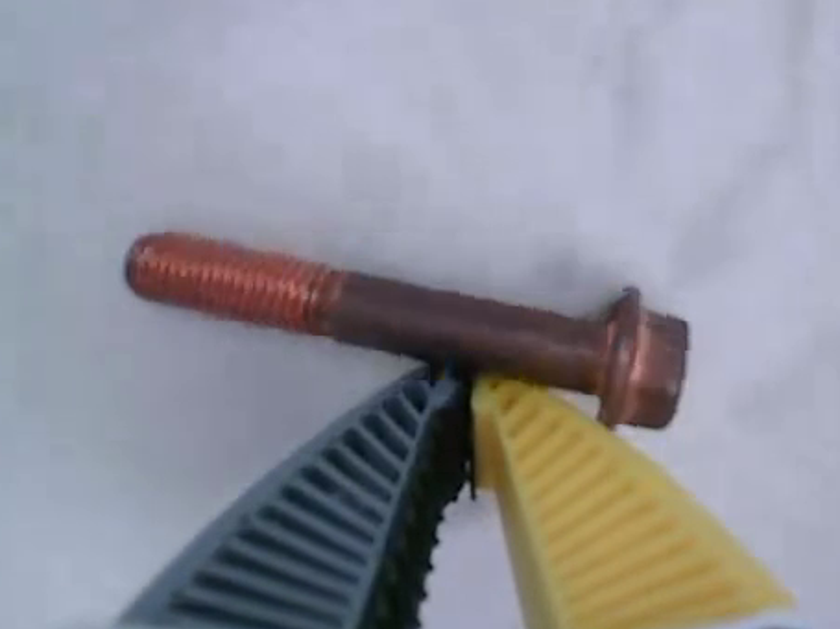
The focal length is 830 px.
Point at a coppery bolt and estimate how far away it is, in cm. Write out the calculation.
Location: (410, 316)
Endpoints: (163, 232), (685, 374)
Size in the image = sqrt((685 - 163)**2 + (374 - 232)**2) = 541 px
True size ~ 7.5 cm
Distance = focal length * true size / size in the image = 830 * 7.5 / 541 = 11.5 cm
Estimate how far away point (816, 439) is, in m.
0.122
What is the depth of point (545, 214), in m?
0.113
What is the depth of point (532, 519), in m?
0.094
